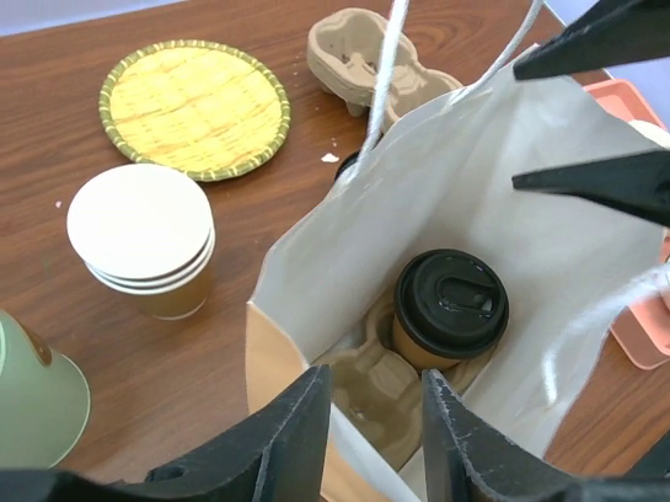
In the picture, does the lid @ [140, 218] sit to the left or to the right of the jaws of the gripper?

Left

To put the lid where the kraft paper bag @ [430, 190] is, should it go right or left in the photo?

Right

